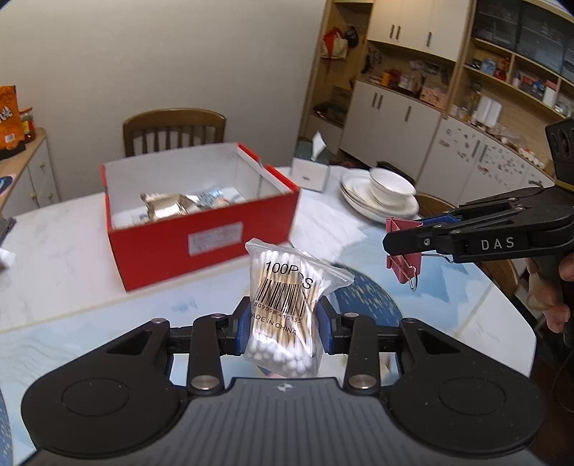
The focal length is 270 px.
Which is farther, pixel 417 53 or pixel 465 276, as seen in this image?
pixel 417 53

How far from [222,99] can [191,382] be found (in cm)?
127.3

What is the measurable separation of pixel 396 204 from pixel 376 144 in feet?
6.825

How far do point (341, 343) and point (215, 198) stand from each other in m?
0.455

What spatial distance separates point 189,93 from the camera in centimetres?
100.1

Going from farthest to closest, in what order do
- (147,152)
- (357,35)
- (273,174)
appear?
(357,35)
(147,152)
(273,174)

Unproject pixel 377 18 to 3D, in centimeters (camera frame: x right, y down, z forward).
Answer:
(89.8, -212.1, 180.8)

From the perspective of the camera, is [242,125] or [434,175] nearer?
[242,125]

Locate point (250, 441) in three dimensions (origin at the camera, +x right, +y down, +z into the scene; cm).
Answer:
(-0.6, 3.9, 4.1)

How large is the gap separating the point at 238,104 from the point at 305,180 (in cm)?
77.6

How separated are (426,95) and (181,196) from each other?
241.8 centimetres

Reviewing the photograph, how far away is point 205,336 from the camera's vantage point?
87mm

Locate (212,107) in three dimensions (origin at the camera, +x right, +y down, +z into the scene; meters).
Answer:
(-0.328, -0.609, 1.103)

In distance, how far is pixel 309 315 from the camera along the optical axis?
0.464ft

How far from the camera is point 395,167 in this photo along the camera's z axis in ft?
7.291

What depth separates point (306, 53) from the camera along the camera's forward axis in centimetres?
113.7

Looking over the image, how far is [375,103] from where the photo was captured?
2225mm

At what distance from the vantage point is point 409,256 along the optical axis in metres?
0.195

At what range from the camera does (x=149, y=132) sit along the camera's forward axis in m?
1.002

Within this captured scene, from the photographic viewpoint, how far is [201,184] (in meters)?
0.534

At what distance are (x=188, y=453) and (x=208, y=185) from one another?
549 mm

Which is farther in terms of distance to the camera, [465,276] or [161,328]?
[465,276]

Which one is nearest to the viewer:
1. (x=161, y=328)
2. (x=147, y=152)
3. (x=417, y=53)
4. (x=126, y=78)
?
(x=161, y=328)
